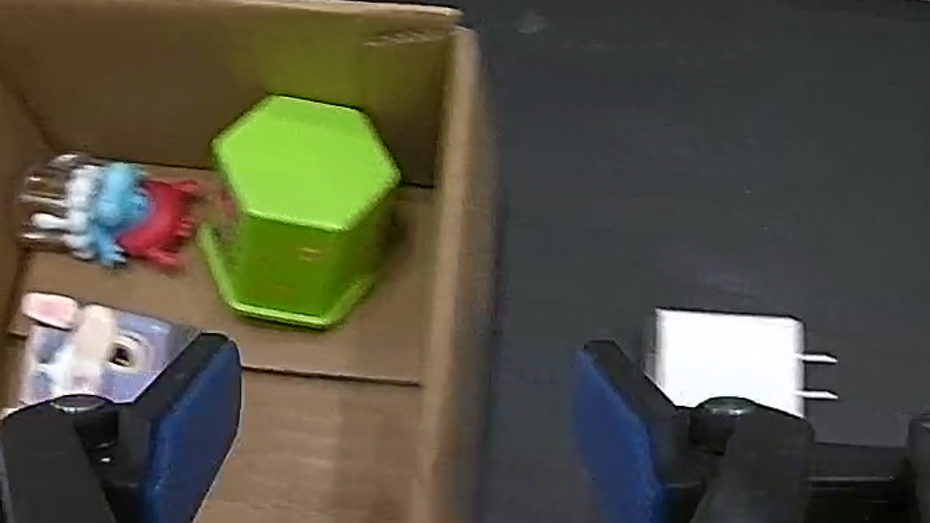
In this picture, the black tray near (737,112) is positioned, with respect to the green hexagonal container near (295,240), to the right.
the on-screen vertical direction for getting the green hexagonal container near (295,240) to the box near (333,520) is down
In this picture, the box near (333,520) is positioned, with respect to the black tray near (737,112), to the left.
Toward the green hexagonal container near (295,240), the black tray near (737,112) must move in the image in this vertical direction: down.
